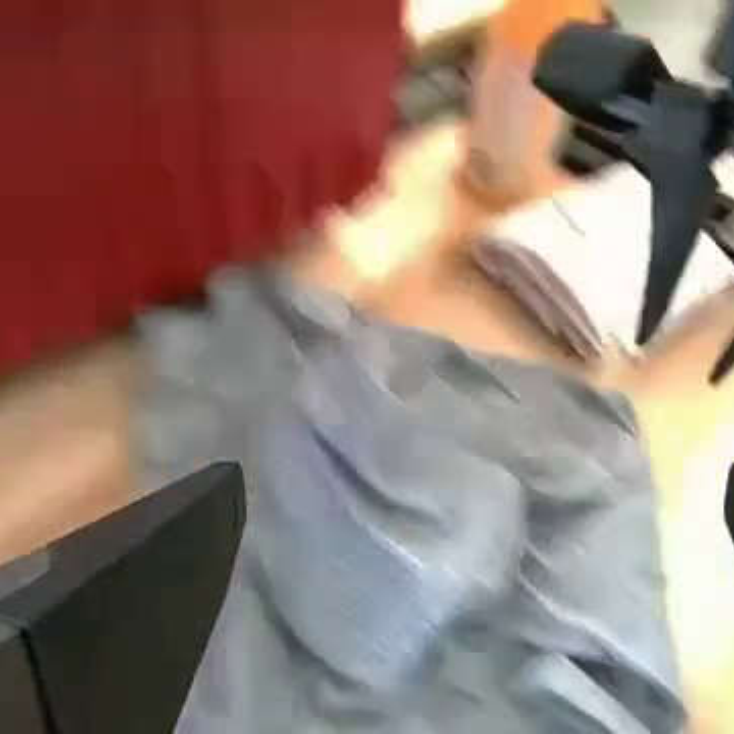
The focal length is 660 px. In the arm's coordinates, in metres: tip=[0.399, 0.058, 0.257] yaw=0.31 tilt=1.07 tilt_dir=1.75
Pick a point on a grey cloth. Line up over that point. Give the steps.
Grey cloth: pixel (443, 608)
Going straight down, the gripper lands: below the image
Offset right in the image ≈ 0.043 m
Offset up in the image ≈ 0.055 m
Image right, in the arm's axes = (cos(yaw), sin(yaw)) = (cos(0.31), sin(0.31)) = (0.952, 0.305)
Image up, in the arm's axes = (-sin(yaw), cos(yaw)) = (-0.305, 0.952)
Move = offset right × image right + offset up × image up = 0.043 × (0.952, 0.305) + 0.055 × (-0.305, 0.952) = (0.024, 0.065) m
Target = tip + move = (0.399, 0.058) + (0.024, 0.065) = (0.423, 0.123) m
Distance to move = √(0.024² + 0.065²) = 0.069 m
Already lined up (within 0.02 m)? 0.069 ≥ 0.02, so no
